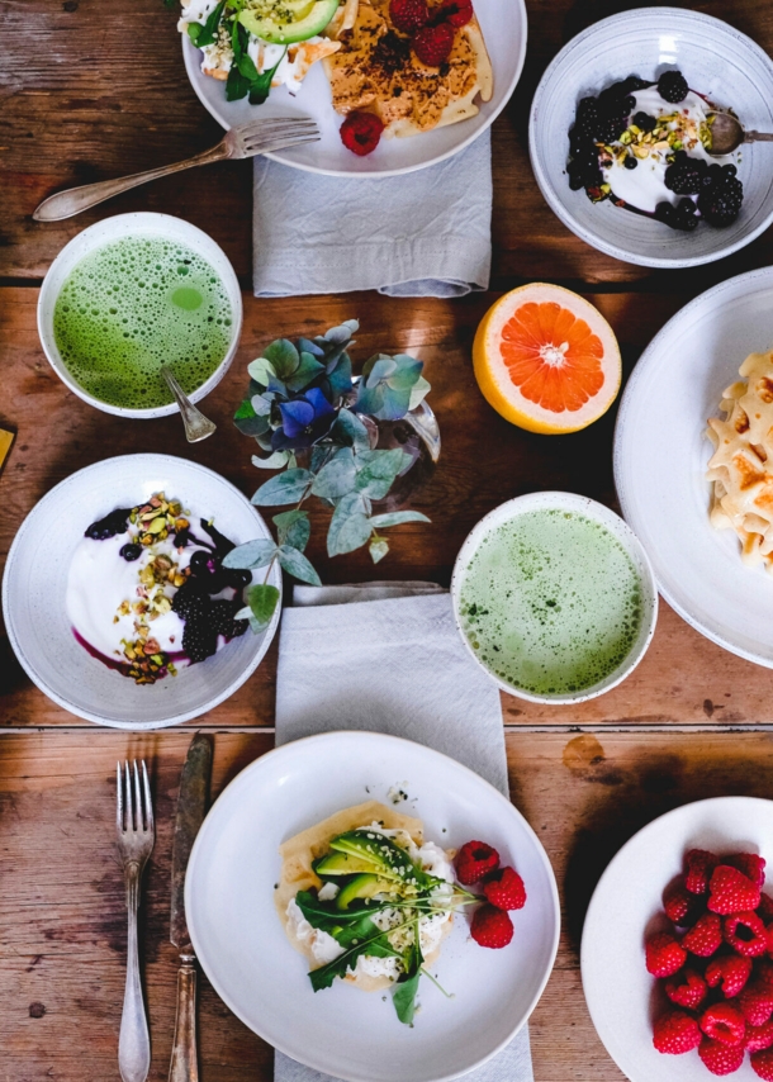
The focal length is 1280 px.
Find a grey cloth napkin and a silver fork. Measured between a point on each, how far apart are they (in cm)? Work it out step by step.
Grey cloth napkin: pixel (374, 228), depth ≈ 89.1 cm
Silver fork: pixel (224, 150), depth ≈ 86.1 cm
Difference in the image plane ≈ 11.0 cm
Depth difference = 89.1 - 86.1 = 3.0 cm
Total distance = √(difference in the image plane² + depth difference²) = √(11.0² + 3.0²) = 11.4 cm
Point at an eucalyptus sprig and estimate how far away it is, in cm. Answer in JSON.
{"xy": [325, 449], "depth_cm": 72.3}
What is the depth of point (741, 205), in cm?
88.7
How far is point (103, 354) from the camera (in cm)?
85.0
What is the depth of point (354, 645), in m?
0.88
